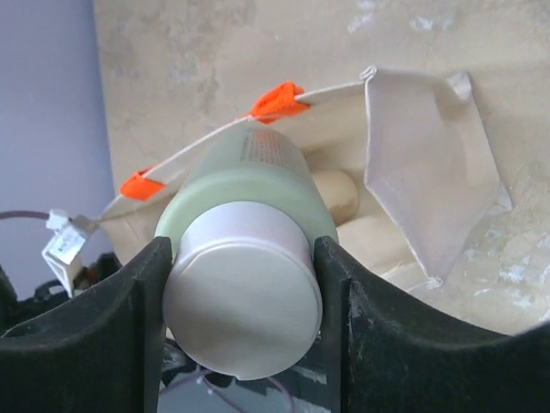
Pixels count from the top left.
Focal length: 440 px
**Question:** is the white cap at (x=241, y=292) thinner than 100 mm across
(yes/no)
**Answer:** Yes.

